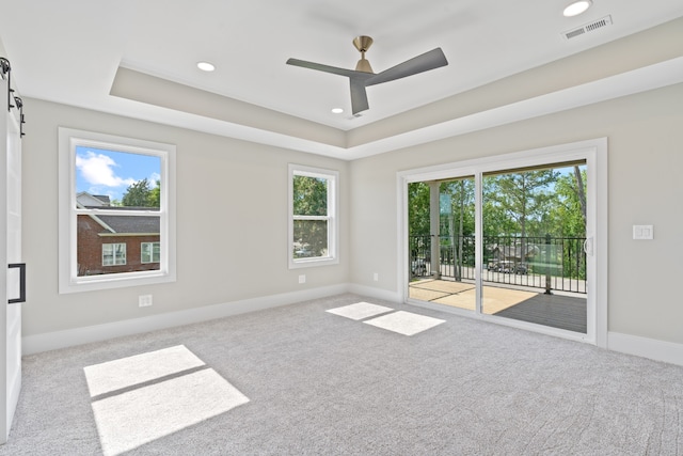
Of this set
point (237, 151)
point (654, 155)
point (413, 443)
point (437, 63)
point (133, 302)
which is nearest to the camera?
point (413, 443)

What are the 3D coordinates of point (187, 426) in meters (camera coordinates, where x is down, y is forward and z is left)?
(1.18, 2.01, 0.92)

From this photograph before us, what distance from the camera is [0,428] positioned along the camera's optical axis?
1.84 meters

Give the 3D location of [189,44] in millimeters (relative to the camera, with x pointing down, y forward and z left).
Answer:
(-1535, 2824, 1272)

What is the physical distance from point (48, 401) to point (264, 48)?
308 cm

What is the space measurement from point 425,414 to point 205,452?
129 centimetres

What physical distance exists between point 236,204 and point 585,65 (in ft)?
13.1

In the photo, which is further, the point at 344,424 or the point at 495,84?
the point at 495,84

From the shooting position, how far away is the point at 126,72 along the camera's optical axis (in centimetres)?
319

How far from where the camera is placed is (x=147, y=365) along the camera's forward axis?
113 inches

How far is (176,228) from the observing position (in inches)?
157

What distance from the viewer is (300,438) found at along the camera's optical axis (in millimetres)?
1901

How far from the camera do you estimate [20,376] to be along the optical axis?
250 centimetres

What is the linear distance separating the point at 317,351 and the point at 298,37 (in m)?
2.76

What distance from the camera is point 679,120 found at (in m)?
2.85

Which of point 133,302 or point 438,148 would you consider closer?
point 133,302

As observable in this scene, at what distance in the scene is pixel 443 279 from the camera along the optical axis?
4926 millimetres

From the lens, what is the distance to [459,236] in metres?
4.57

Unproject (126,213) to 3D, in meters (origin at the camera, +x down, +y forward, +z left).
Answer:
(-0.16, 3.71, 2.36)

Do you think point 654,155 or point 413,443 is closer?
point 413,443

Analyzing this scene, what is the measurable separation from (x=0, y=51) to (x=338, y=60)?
7.96 feet

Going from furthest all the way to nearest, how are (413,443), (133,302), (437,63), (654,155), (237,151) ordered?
(237,151) > (133,302) > (654,155) > (437,63) > (413,443)

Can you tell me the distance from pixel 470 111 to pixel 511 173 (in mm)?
958
